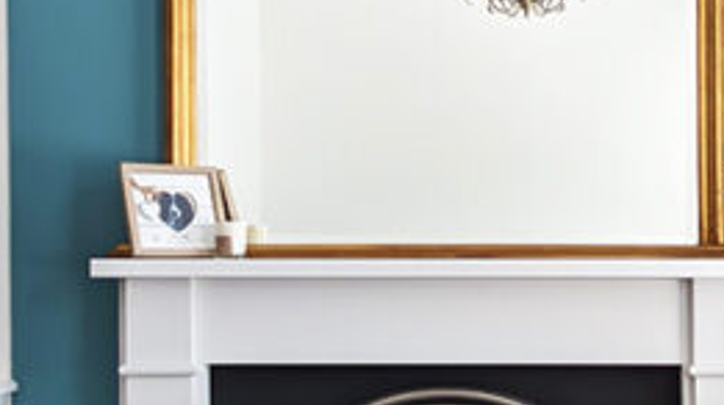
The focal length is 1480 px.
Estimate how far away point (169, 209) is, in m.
2.650
